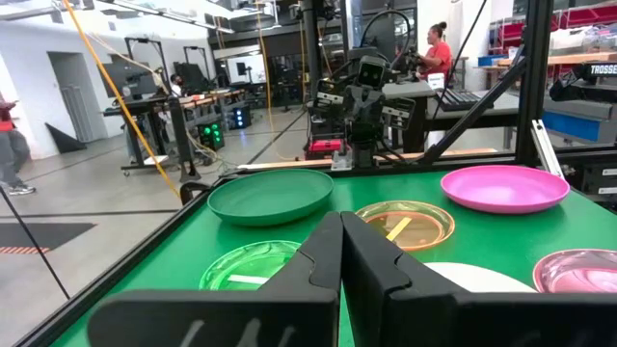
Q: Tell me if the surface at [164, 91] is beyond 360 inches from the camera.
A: no
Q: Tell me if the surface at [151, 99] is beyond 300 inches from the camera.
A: no
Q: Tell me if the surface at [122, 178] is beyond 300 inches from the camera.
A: no
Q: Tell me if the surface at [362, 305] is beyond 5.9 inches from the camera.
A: no
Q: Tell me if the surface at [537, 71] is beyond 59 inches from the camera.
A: no
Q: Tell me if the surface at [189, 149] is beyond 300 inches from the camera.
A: no
